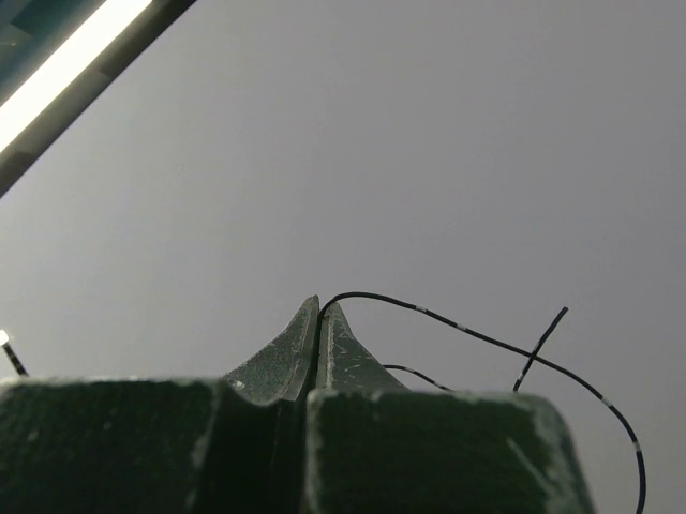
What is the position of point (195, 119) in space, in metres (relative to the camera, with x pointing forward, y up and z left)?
(0.570, 0.192, 0.199)

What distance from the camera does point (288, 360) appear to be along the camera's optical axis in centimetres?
9.1

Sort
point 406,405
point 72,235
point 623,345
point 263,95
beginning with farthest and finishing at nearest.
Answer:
point 72,235 → point 263,95 → point 623,345 → point 406,405

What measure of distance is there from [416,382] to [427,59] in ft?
1.294

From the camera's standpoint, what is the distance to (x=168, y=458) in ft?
0.101

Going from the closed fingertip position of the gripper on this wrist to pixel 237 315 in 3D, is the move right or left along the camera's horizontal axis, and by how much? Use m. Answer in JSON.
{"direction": "left", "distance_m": 0.132}

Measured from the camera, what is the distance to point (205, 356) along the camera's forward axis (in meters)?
0.563

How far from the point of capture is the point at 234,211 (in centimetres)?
55.5

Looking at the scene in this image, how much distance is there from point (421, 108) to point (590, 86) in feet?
0.627

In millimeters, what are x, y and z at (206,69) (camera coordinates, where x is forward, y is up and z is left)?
(569, 261, 185)

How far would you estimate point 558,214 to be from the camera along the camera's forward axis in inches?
18.99

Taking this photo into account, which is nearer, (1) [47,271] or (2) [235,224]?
(2) [235,224]

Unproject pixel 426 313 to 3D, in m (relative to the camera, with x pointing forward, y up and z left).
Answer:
(0.490, -0.062, -0.098)

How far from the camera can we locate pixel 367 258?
1.727 ft

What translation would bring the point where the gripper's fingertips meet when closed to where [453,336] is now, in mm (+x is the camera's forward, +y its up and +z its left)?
(355, -75, -141)

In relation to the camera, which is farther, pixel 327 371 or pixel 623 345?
pixel 623 345

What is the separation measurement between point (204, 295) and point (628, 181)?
1.752ft

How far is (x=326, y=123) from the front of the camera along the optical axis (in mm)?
532

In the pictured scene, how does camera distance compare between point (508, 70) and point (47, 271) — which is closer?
point (508, 70)

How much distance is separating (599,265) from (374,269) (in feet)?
0.844

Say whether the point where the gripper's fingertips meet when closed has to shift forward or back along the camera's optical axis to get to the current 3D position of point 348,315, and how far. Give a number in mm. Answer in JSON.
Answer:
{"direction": "forward", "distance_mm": 379}

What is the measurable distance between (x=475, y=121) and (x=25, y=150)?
1.781m

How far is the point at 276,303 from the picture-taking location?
0.546 m

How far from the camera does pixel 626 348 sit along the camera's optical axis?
1.530 ft

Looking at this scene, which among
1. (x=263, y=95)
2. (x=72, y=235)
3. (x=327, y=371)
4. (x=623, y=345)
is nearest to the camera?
(x=327, y=371)

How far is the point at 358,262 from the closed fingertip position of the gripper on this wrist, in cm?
38.0

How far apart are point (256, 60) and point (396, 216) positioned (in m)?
0.279
